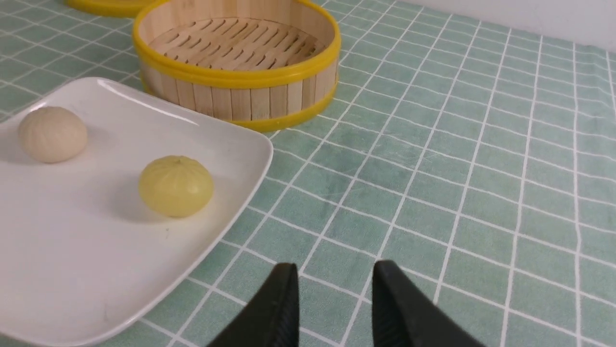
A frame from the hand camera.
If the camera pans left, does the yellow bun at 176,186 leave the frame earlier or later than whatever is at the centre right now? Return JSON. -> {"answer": "later"}
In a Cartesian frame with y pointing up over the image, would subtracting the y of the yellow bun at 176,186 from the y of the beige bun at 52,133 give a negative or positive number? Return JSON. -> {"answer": "positive"}
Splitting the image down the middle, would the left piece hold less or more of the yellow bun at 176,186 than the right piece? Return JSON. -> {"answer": "more"}
